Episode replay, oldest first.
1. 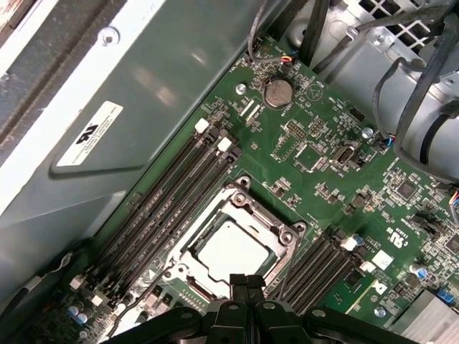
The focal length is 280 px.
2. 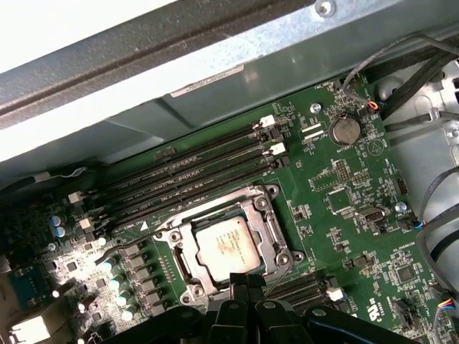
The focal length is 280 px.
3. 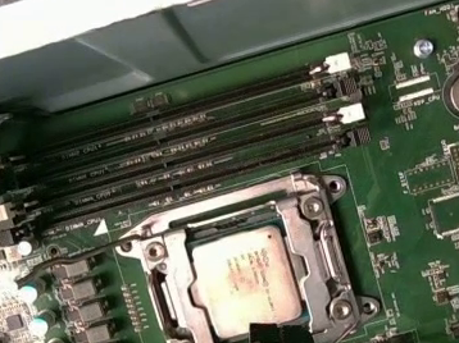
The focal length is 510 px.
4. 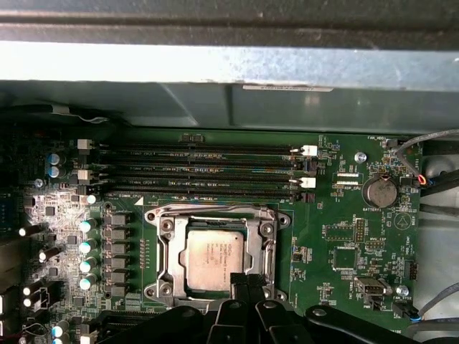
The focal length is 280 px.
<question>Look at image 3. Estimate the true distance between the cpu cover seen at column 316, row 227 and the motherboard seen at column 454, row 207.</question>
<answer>approx. 0.061 metres</answer>
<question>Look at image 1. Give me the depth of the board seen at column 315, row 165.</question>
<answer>approx. 0.215 metres</answer>
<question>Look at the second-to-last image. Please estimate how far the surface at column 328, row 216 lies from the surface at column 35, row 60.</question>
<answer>approx. 0.130 metres</answer>
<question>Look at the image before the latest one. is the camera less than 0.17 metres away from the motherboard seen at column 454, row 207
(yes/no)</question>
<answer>no</answer>
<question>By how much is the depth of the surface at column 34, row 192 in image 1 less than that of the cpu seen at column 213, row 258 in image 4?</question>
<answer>0.095 metres</answer>
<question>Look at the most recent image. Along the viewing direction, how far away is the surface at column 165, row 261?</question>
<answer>approx. 0.199 metres</answer>
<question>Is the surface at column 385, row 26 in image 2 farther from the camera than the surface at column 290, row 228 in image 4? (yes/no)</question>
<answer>no</answer>
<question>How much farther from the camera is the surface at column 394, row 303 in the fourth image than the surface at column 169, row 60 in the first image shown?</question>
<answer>0.081 metres</answer>
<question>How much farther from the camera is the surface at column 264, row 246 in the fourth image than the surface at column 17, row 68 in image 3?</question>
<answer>0.053 metres</answer>
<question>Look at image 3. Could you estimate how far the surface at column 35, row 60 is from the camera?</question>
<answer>approx. 0.142 metres</answer>
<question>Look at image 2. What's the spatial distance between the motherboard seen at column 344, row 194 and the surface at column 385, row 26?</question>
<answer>approx. 0.120 metres</answer>
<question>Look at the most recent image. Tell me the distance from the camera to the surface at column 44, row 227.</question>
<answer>approx. 0.206 metres</answer>
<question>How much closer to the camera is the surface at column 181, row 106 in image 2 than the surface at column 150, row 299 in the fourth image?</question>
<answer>0.072 metres</answer>
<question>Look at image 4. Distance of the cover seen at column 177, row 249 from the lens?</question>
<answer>approx. 0.197 metres</answer>
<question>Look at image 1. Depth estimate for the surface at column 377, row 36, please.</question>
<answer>approx. 0.219 metres</answer>
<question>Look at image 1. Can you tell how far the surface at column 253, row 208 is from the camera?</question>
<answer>approx. 0.213 metres</answer>
